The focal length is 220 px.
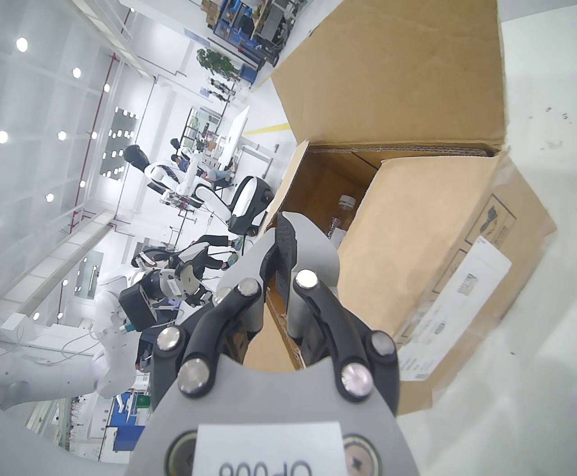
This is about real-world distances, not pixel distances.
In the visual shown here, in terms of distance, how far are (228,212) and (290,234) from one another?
2.45 metres

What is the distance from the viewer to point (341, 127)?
0.24 metres

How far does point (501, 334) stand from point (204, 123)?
24.207 feet

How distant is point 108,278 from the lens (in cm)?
44.9

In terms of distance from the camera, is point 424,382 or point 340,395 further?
point 424,382

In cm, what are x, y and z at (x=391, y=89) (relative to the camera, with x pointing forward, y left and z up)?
(15.9, -8.6, 10.8)

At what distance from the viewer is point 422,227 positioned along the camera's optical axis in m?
0.16

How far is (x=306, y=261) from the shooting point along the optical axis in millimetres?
94

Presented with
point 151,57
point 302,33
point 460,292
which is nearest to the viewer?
point 460,292

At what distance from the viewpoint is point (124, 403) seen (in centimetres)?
413.4

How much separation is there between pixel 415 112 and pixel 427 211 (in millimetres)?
74

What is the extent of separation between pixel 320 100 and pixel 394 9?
5.23 inches

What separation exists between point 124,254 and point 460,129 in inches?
321.16

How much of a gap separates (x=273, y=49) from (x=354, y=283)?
19.638 ft

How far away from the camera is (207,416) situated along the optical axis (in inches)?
1.97

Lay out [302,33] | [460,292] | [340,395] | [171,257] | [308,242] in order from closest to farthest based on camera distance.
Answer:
[340,395]
[308,242]
[460,292]
[171,257]
[302,33]

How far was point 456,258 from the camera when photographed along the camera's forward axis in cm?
13.4

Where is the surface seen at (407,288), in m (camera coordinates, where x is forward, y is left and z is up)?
(0.151, -0.091, -0.043)

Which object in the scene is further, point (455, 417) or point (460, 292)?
point (455, 417)

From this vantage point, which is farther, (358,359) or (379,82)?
(379,82)

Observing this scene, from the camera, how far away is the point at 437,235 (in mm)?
144

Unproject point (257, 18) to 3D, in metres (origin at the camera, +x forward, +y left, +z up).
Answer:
(4.390, 0.497, 4.567)

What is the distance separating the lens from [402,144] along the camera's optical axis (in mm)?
180
